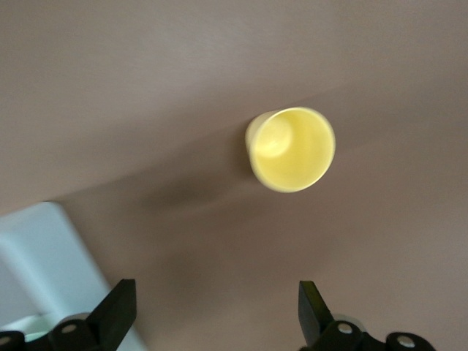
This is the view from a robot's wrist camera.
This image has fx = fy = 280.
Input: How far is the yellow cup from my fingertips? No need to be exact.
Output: approx 22 cm
